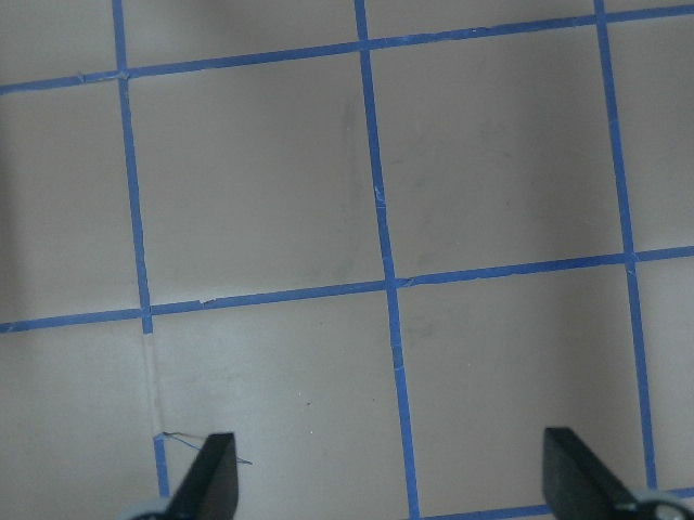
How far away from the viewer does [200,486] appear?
0.12 meters

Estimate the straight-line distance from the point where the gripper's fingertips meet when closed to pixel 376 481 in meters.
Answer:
0.38

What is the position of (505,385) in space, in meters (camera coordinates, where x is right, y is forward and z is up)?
(0.155, 0.500, -0.124)

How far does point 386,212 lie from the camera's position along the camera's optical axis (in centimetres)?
50.0

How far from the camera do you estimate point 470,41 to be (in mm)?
498

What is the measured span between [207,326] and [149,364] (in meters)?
0.07

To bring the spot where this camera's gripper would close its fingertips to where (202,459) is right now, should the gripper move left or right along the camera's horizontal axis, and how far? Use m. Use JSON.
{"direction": "left", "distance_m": 0.049}

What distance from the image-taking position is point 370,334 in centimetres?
50.1

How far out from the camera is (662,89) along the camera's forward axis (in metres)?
0.50

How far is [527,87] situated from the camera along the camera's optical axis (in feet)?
1.63

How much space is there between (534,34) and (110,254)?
0.47 metres

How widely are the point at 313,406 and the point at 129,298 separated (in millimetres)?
214

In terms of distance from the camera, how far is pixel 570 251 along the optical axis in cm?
49.9

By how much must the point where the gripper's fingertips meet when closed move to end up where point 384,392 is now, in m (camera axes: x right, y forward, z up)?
(0.023, 0.341, -0.074)

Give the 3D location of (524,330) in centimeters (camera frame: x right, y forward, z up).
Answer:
(17.3, 50.0, -7.0)

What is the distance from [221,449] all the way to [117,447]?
44.4cm

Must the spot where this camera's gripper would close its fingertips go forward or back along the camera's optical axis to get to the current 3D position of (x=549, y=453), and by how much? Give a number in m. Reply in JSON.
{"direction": "back", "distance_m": 0.020}

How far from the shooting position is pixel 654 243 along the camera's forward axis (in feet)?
1.63

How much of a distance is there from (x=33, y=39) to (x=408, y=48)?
0.38 meters

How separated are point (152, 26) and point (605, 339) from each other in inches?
21.58

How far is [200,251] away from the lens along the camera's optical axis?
1.650 ft

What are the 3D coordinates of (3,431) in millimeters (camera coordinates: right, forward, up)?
(-350, 507, -174)
